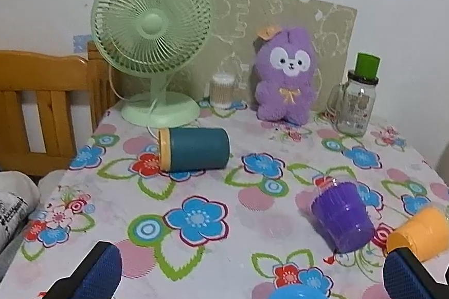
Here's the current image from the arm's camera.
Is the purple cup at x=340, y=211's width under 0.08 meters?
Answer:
Yes
